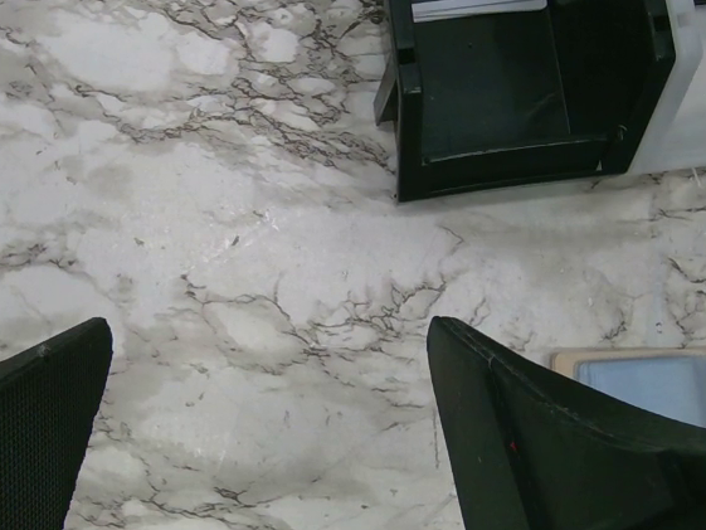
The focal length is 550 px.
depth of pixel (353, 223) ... 312 mm.
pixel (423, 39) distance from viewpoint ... 321 mm.
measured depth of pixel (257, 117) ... 311 mm.
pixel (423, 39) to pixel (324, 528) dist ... 282 mm.
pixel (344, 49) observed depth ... 318 mm.
